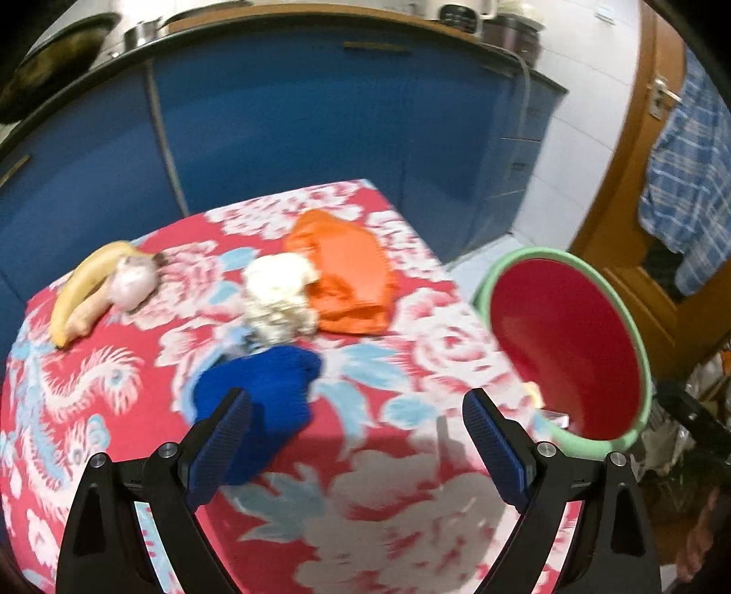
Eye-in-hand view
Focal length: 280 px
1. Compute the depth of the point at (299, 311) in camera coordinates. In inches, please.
Around 6.4 inches.
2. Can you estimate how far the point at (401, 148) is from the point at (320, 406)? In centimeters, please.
Just about 56.2 centimeters.
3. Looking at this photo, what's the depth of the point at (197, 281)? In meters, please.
Roughly 0.222 meters from the viewpoint.
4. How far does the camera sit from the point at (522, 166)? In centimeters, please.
Depth: 84.5 centimeters.
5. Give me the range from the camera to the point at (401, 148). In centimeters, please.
Roughly 52.9 centimeters from the viewpoint.
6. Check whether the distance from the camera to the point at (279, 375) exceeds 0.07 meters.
yep
